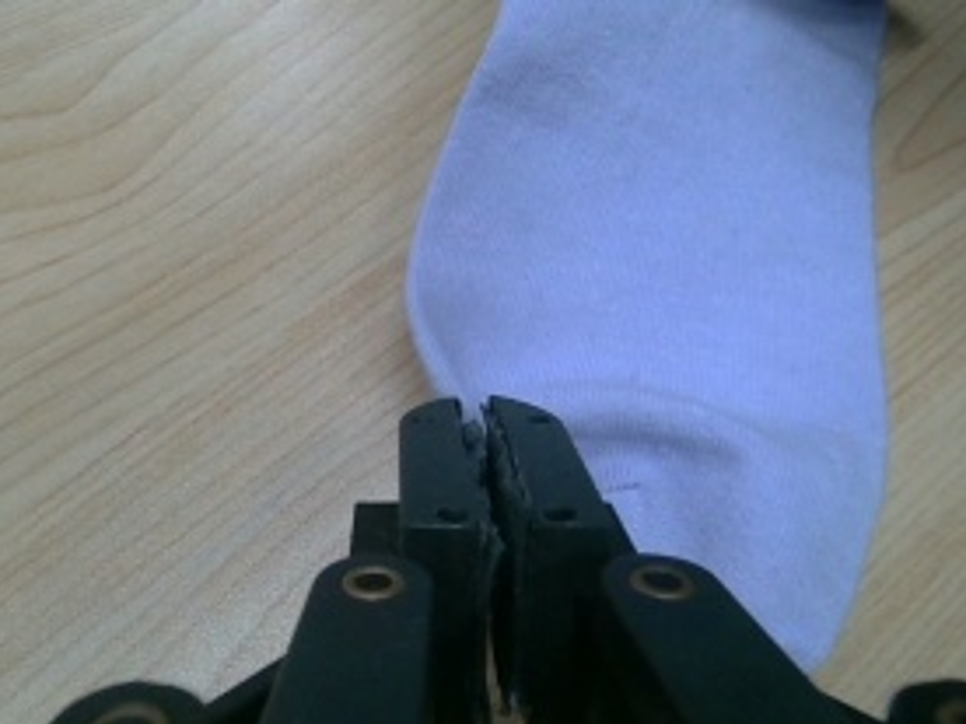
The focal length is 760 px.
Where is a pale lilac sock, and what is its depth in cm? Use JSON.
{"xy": [638, 288], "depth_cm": 11.8}
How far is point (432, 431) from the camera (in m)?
0.09
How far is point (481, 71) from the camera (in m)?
0.14
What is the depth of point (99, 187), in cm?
14.4
